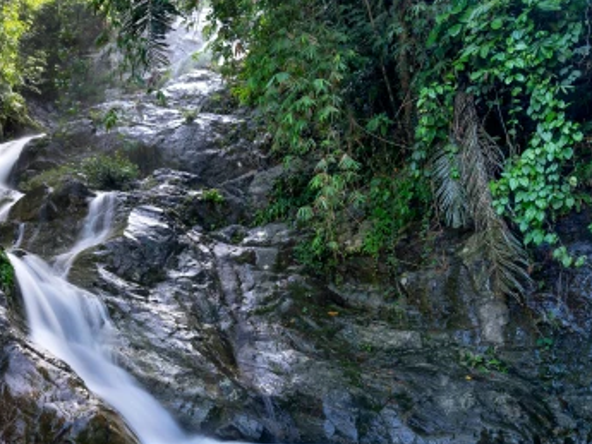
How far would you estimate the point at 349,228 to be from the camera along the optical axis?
9971mm

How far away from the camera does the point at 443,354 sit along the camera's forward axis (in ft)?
26.7

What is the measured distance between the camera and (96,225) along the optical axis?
10.4 meters

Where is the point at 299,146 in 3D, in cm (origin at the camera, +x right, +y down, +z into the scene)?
(-5, -107, 901)

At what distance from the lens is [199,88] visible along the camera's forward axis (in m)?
19.6

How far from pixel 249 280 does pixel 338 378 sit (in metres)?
2.46

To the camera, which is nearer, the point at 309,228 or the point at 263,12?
the point at 263,12

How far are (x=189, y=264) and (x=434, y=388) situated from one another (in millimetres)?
4248

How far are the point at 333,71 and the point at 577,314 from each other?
4458 mm

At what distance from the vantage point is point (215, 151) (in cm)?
1501

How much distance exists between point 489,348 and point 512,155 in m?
2.55

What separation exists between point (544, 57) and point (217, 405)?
5.60 meters

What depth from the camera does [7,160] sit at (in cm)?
1415

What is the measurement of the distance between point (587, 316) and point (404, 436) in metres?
2.96

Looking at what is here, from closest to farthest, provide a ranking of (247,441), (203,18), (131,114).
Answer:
(247,441) → (203,18) → (131,114)

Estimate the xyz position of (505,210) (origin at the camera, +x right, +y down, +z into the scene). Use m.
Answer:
(2.52, -0.08, 8.36)

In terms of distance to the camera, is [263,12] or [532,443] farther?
[263,12]

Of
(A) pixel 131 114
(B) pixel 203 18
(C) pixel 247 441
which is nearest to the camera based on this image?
(C) pixel 247 441

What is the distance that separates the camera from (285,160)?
37.7 feet

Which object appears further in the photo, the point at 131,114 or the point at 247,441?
the point at 131,114

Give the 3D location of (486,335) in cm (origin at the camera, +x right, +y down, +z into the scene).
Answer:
(239, 155, 834)

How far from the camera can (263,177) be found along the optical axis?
12.9m

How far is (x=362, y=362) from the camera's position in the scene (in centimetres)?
800
